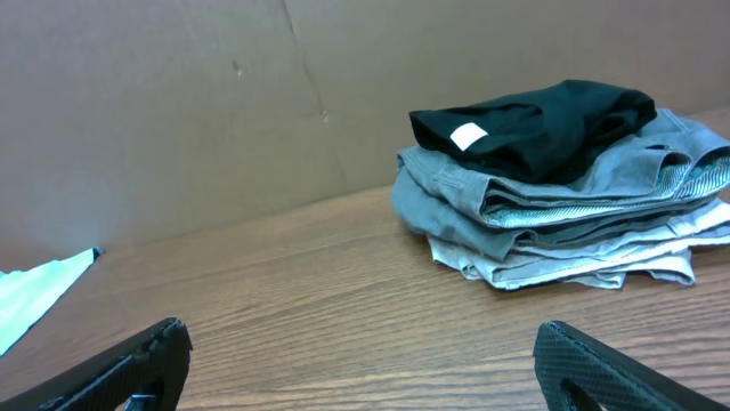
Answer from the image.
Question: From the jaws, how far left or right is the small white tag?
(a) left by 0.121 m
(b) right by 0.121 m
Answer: (b)

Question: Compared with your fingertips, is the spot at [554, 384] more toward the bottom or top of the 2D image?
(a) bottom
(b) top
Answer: (a)

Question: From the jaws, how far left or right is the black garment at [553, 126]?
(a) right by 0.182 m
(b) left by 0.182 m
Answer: (a)

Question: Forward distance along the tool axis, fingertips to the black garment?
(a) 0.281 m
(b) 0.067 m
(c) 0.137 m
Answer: (a)

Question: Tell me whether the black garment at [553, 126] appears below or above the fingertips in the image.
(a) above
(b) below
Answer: (a)

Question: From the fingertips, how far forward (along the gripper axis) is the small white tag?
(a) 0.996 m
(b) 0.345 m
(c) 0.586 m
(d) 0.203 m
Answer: (b)

